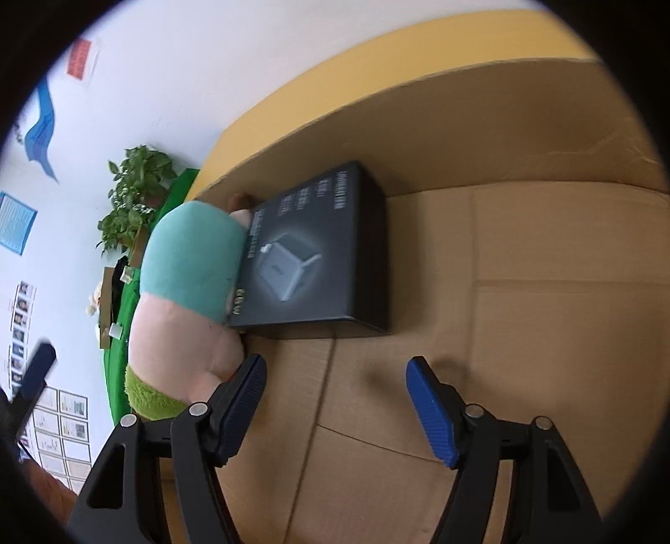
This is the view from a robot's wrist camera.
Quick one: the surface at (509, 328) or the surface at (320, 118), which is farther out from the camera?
surface at (320, 118)
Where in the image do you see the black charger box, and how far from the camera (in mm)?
(318, 260), 127 millimeters
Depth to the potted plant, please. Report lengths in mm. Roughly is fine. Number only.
791
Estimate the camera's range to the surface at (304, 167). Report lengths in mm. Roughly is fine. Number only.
154
